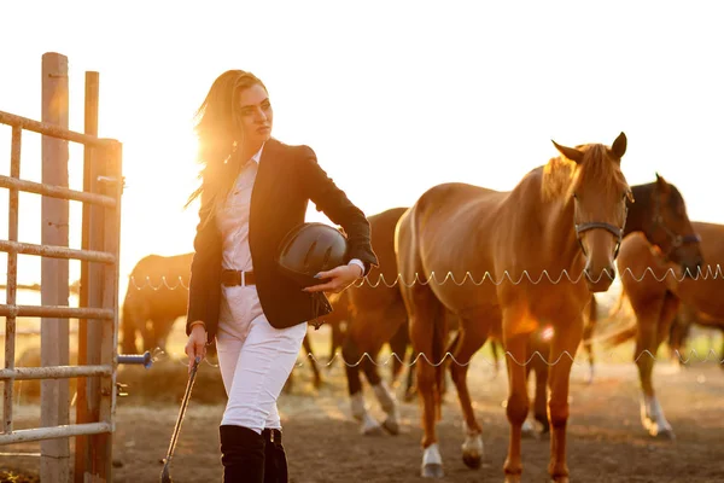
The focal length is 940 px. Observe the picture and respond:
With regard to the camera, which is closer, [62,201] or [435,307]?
[62,201]

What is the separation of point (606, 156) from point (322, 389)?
10022 millimetres

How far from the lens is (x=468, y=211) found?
732 cm

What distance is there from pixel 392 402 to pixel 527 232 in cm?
398

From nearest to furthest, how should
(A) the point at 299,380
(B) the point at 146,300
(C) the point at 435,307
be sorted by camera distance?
(C) the point at 435,307 → (B) the point at 146,300 → (A) the point at 299,380

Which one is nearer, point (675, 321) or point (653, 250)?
point (653, 250)

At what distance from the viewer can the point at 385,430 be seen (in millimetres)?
9578

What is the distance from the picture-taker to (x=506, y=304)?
610 centimetres

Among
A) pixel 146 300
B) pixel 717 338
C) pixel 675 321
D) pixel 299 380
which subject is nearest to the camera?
pixel 146 300

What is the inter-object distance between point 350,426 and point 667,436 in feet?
10.5

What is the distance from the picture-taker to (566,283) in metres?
5.91

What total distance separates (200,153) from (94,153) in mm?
1470

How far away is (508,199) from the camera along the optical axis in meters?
6.47

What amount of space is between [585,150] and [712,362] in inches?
923

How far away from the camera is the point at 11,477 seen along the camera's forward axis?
5.23m

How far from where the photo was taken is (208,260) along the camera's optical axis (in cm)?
356

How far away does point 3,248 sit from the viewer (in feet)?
14.1

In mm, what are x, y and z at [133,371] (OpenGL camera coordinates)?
(-3019, -1712, -12398)

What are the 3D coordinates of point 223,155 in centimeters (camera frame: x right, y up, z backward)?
(-54, 33, -364)

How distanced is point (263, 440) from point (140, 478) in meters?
3.44

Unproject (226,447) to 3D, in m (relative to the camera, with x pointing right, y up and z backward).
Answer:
(-0.47, -0.71, -3.24)

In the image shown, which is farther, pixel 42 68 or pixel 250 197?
pixel 42 68

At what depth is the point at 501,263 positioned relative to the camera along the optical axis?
6.31 meters
